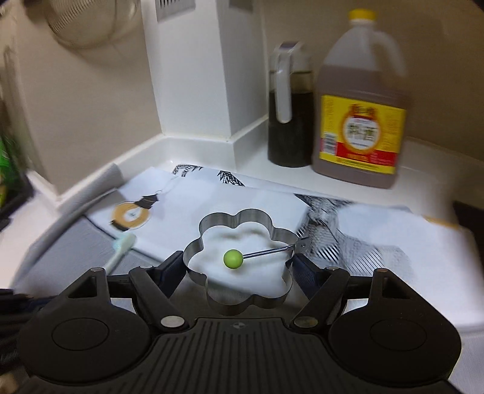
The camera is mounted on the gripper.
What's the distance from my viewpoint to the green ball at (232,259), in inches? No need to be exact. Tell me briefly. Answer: I'd say 5 inches.
